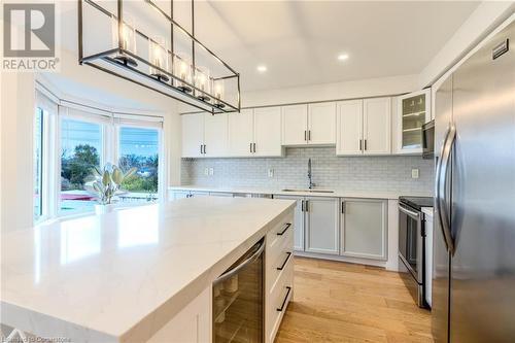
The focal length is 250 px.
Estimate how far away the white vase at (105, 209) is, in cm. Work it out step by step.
Opposite edges: (94, 209), (113, 208)
Real size ≈ 25.5 cm
Size in pixels = √((113 − 94)² + (209 − 208)²) = 19 px
Depth = focal length × real size / size in pixels = 250 × 25.5 / 19 = 335.5 cm
